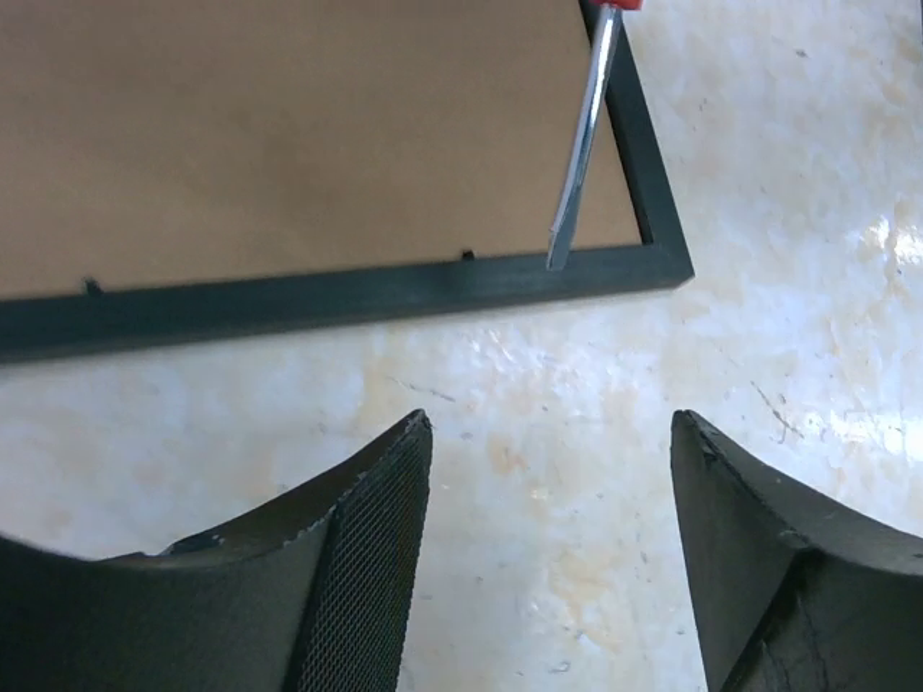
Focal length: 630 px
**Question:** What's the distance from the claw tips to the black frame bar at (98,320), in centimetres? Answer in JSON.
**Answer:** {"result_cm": 14.0}

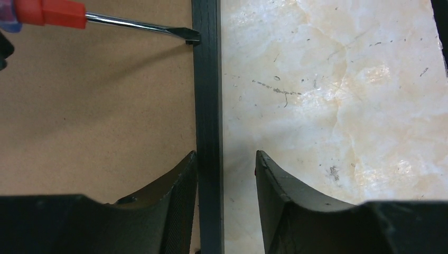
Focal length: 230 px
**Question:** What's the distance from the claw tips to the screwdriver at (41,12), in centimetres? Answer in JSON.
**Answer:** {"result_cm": 11.4}

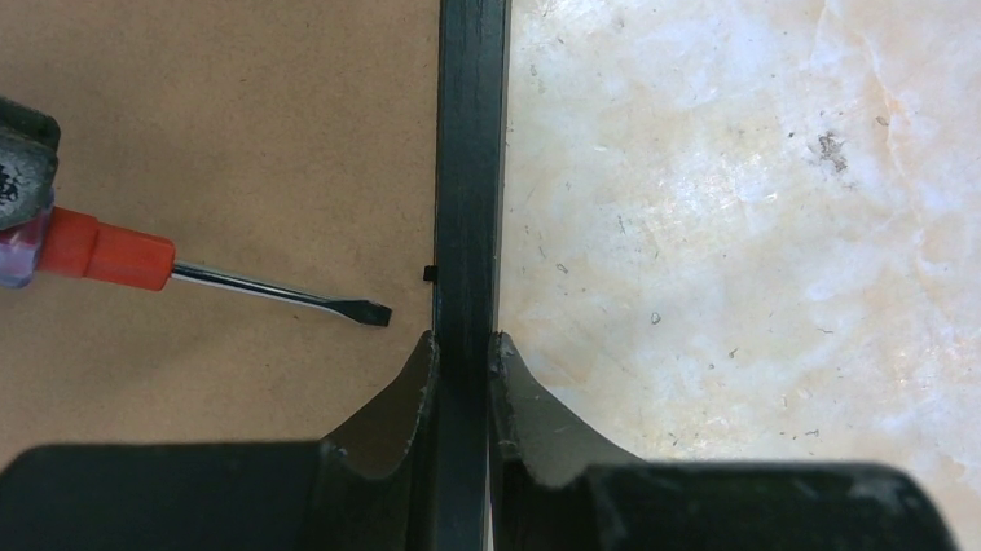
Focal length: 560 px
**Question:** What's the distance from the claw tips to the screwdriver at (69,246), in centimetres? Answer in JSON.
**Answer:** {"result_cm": 9.1}

